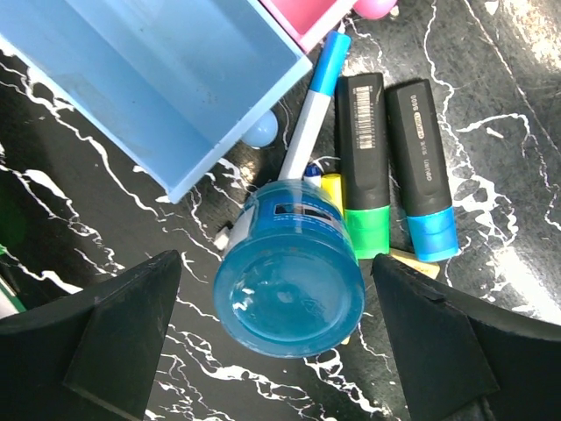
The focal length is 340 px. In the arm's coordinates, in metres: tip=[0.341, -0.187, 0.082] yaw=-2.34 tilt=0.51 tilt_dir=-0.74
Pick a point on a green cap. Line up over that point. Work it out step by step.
Green cap: pixel (369, 224)
Where the gripper would land: (277, 258)
Offset right in the picture ≈ 0.052 m
Offset up in the picture ≈ -0.005 m, ignoring height (the point only appears above the landing spot because of the viewpoint)
Picture right, in the arm's axes = (cos(yaw), sin(yaw)) = (cos(-2.34), sin(-2.34)) = (-0.696, -0.718)
Picture up, in the arm's axes = (-sin(yaw), cos(yaw)) = (0.718, -0.696)
Move = offset right · picture right + offset up · picture up = 0.052 · (-0.696, -0.718) + (-0.005) · (0.718, -0.696) = (-0.040, -0.034) m
Goal = tip + move = (0.341, -0.187) + (-0.040, -0.034) = (0.301, -0.221) m
Length of the move = √((-0.040)² + (-0.034)²) = 0.052 m
Lined up already (within 0.02 m)? 0.052 ≥ 0.02, so no
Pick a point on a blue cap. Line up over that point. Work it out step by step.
Blue cap: pixel (433, 231)
Where the gripper would land: (277, 258)
Offset right in the picture ≈ 0.090 m
Offset up in the picture ≈ -0.009 m, ignoring height (the point only appears above the landing spot because of the viewpoint)
Picture right, in the arm's axes = (cos(yaw), sin(yaw)) = (cos(-2.34), sin(-2.34)) = (-0.696, -0.718)
Picture up, in the arm's axes = (-sin(yaw), cos(yaw)) = (0.718, -0.696)
Move = offset right · picture right + offset up · picture up = 0.090 · (-0.696, -0.718) + (-0.009) · (0.718, -0.696) = (-0.069, -0.058) m
Goal = tip + move = (0.341, -0.187) + (-0.069, -0.058) = (0.272, -0.245) m
Length of the move = √((-0.069)² + (-0.058)²) = 0.090 m
Lined up already (within 0.02 m)? 0.090 ≥ 0.02, so no
